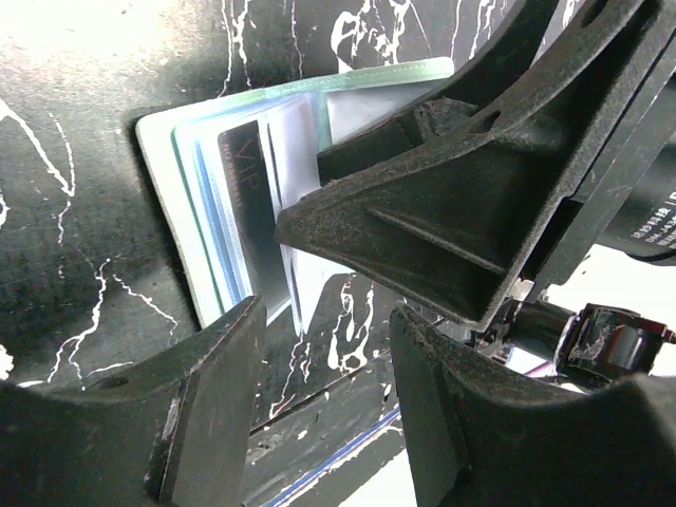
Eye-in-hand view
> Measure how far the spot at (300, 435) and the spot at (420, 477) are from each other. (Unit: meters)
About 0.188 m, straight-line.
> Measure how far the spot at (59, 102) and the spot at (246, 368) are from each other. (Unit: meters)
About 0.100 m, straight-line.
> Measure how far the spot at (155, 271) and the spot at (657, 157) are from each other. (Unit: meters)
About 0.176 m, straight-line.
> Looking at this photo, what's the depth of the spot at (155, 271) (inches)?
Maybe 6.5 in.
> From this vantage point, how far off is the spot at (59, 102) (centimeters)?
Maybe 12.7 cm.
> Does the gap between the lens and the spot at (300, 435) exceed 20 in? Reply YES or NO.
NO
